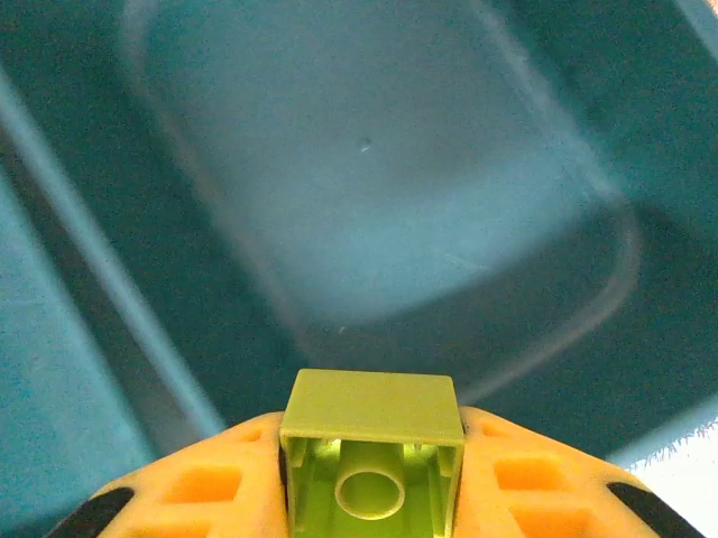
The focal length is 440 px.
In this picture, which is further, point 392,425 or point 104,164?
point 104,164

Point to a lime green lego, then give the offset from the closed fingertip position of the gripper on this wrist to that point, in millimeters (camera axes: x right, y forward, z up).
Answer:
[370,443], offset (0, -17, 5)

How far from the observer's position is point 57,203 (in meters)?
0.124

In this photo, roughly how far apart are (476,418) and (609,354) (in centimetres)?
9.3

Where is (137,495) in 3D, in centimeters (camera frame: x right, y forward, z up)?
(-3.1, 6.0, -3.2)

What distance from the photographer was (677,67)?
11.5 cm

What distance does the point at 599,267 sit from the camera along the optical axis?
162mm

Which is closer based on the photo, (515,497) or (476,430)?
(515,497)

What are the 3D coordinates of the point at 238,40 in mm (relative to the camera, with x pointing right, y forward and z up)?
(-51, 178, 93)

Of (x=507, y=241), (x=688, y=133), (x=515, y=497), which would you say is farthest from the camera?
(x=507, y=241)

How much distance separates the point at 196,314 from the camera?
143 mm

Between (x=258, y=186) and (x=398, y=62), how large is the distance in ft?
0.244

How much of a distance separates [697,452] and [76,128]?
25.0cm

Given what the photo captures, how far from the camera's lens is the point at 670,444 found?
106 millimetres

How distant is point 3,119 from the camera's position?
125 millimetres

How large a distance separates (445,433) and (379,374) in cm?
1.7

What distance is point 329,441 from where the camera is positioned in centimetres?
7.8

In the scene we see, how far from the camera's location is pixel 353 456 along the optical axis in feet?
0.249
